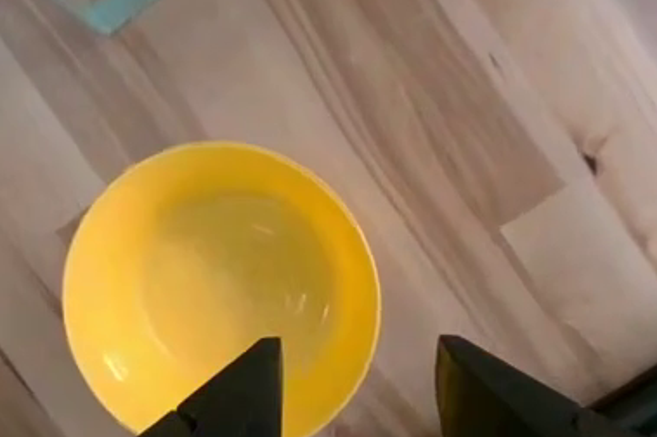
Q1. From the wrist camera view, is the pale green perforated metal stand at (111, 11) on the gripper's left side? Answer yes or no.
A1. Yes.

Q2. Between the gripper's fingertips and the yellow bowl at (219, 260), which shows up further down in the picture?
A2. The gripper's fingertips.

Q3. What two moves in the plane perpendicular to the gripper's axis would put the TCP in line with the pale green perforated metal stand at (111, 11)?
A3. Left: 98 millimetres; up: 73 millimetres.

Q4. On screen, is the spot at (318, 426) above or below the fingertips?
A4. Below.

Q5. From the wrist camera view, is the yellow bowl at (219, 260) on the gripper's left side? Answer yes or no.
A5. Yes.

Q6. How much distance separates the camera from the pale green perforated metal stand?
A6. Around 243 millimetres.

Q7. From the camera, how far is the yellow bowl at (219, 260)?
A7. Around 250 millimetres.

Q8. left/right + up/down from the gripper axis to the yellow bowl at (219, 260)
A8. Left: 51 millimetres; down: 31 millimetres.

